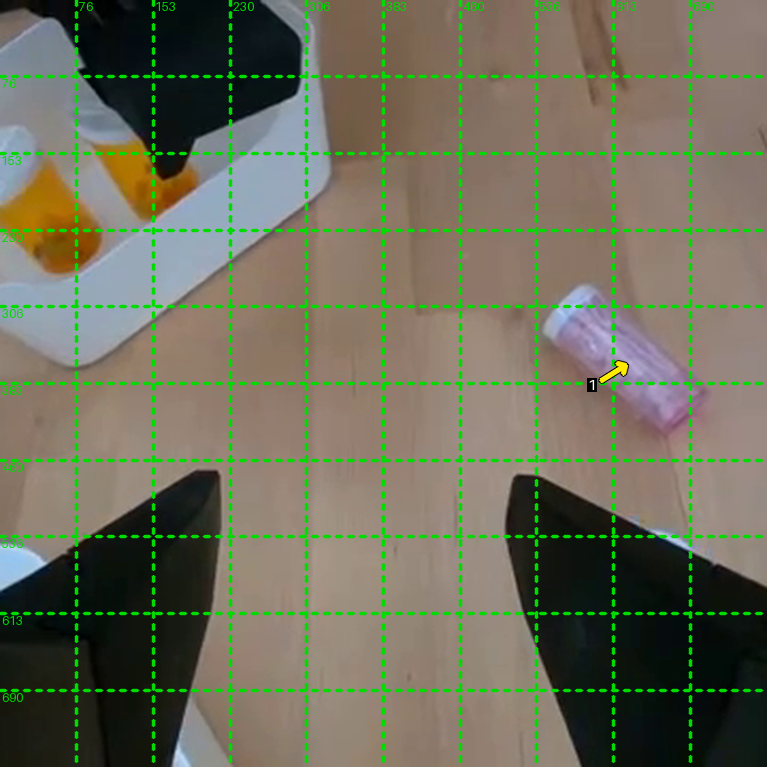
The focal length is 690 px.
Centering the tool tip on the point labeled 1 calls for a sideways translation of 0.112 meters to the right.
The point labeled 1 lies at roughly 0.264 meters from the camera.
